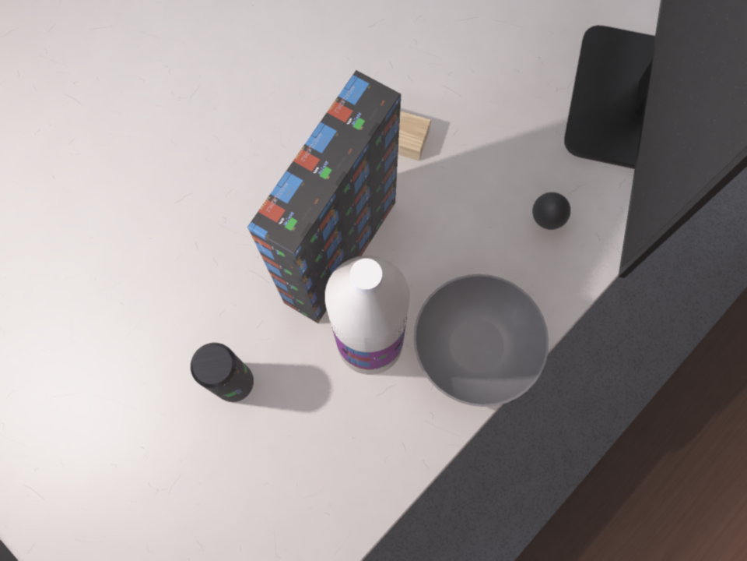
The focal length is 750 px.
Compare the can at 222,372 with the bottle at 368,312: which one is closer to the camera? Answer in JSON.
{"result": "bottle"}

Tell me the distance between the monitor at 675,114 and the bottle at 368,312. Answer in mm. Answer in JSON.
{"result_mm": 411}

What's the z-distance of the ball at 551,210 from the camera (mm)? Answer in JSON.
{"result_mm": 997}

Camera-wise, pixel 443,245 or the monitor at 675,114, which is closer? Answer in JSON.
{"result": "monitor at 675,114"}

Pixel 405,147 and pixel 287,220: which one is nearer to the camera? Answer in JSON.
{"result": "pixel 287,220"}

